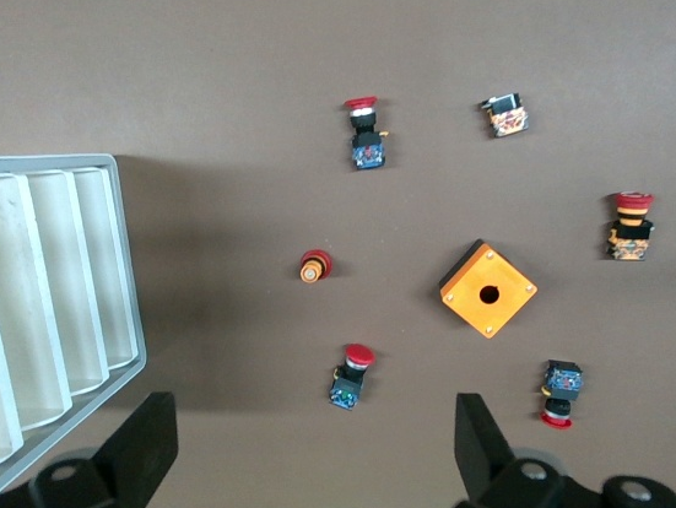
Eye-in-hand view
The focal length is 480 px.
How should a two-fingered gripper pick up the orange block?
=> Turn the gripper to line up with two opposite sides of the block, then close on them gently.
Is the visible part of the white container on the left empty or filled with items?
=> The visible part of the container is empty.
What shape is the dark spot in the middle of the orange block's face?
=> Circle
Give the 3D distance separating the white ribbed tray located at <33, 303> and the surface at <437, 231>. [millimeters]
=> 442
What distance is the surface at <140, 399> from the camera at? [millimeters]
=> 676
